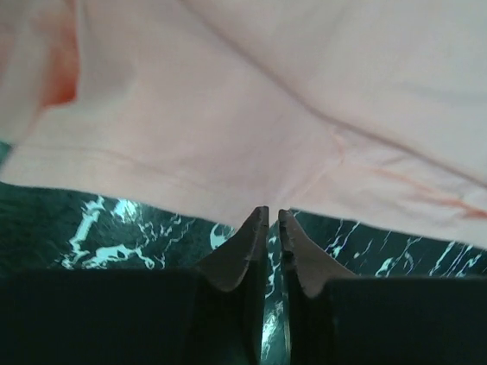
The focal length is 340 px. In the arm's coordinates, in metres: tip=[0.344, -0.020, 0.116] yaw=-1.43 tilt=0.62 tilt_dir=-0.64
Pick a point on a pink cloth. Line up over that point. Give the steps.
Pink cloth: pixel (301, 91)
Going straight down, the gripper lands at: (209, 143)
Gap right in the picture: about 0.072 m
Gap up in the picture: about 0.030 m
Picture right, in the arm's axes = (cos(yaw), sin(yaw)) = (cos(-1.43), sin(-1.43)) = (0.140, -0.990)
Picture up, in the arm's axes = (-sin(yaw), cos(yaw)) = (0.990, 0.140)
Move = gap right * picture right + gap up * picture up = 0.072 * (0.140, -0.990) + 0.030 * (0.990, 0.140) = (0.040, -0.067) m
Goal = tip + move = (0.344, -0.020) + (0.040, -0.067) = (0.384, -0.087) m
Length of the move = sqrt(0.040^2 + (-0.067)^2) = 0.078 m
Already lined up (within 0.02 m)? 0.078 >= 0.02, so no
